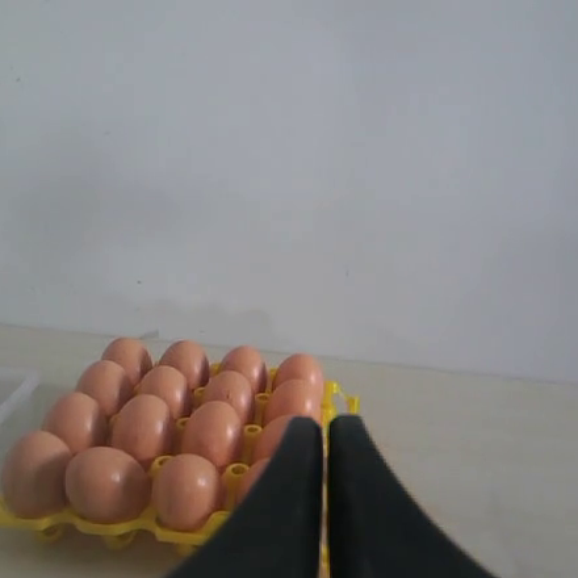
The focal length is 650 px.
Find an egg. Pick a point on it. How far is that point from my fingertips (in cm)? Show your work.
Where the fingertips would meet: pixel (327, 461), depth: about 12.0 cm
Egg: pixel (37, 460), depth: about 39.9 cm
Forward = object depth - fingertip depth = 39.9 - 12.0 = 27.9 cm
Right of the fingertips: about -17.9 cm
Down from the fingertips: about 7.3 cm
Straight-line distance = sqrt(forward^2 + right^2 + down^2) = sqrt(27.9^2 + (-17.9)^2 + 7.3^2) = 33.9 cm
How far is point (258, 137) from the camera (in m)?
0.64
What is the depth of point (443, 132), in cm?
63.1
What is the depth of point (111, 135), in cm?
64.9
